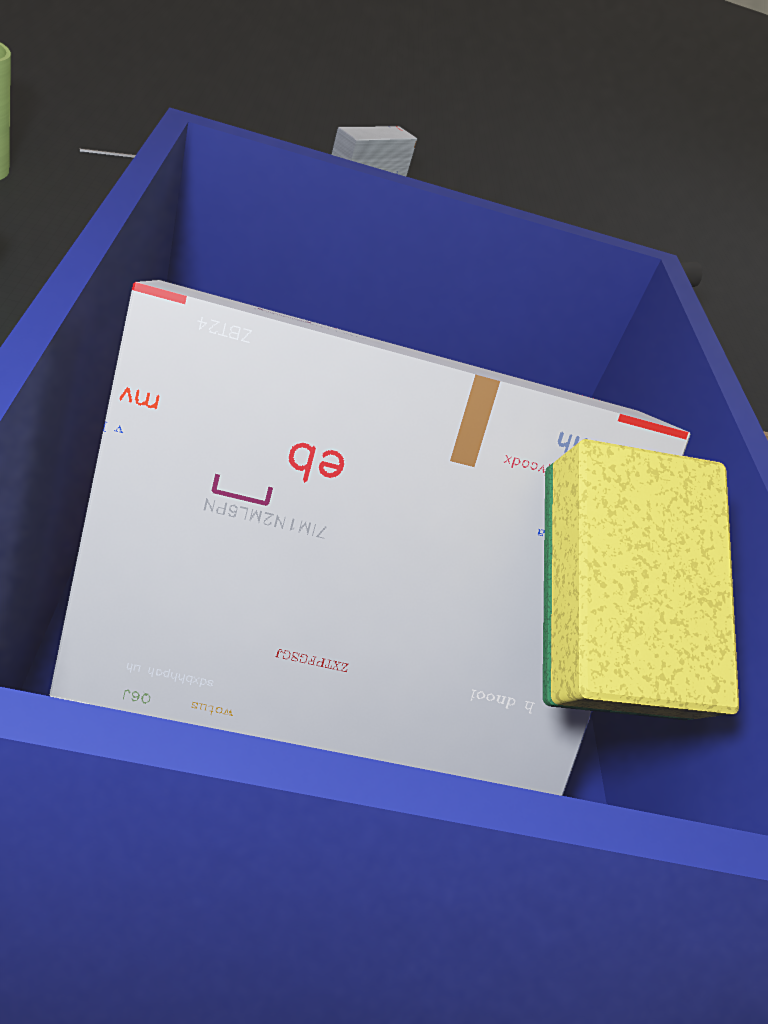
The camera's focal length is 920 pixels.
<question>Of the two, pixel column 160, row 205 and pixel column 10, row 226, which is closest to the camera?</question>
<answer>pixel column 160, row 205</answer>
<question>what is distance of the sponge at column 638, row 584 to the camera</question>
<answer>12.0 inches</answer>
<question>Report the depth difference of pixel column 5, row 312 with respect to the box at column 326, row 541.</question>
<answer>10.4 inches</answer>
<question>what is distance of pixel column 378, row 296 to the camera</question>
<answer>21.7 inches</answer>
